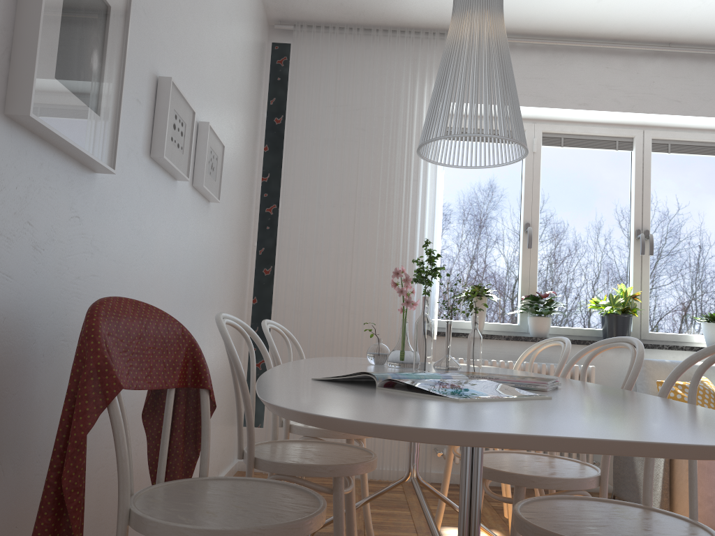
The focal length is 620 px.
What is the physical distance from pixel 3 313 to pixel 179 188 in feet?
3.93

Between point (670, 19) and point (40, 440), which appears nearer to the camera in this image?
point (40, 440)

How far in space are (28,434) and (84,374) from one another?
0.32m

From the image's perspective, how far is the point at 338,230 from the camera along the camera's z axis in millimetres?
3943

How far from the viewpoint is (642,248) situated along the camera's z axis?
413 centimetres

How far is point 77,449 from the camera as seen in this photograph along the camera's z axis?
1.16 metres

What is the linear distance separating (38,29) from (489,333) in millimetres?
3431

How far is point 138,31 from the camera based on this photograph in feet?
6.07

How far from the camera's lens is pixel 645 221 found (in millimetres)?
4232

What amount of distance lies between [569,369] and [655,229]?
8.54ft

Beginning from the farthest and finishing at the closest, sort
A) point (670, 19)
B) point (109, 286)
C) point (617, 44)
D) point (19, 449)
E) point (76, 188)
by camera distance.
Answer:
point (617, 44)
point (670, 19)
point (109, 286)
point (76, 188)
point (19, 449)

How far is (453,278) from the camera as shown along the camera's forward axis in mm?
4230

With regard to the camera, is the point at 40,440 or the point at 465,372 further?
the point at 465,372

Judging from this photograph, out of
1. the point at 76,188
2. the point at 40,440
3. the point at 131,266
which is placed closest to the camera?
the point at 40,440

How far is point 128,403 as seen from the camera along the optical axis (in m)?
1.94

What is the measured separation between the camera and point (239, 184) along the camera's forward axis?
348cm

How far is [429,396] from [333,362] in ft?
3.88

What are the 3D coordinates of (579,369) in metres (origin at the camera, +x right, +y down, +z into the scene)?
(1.34, 0.55, 3.75)

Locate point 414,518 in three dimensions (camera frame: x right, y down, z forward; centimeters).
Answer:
(28, 118, 303)

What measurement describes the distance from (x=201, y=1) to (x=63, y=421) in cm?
191

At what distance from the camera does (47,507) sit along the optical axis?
1163 millimetres

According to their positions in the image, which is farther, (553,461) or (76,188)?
(553,461)

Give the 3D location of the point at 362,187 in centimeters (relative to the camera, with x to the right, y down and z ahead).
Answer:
(3, -58, 396)
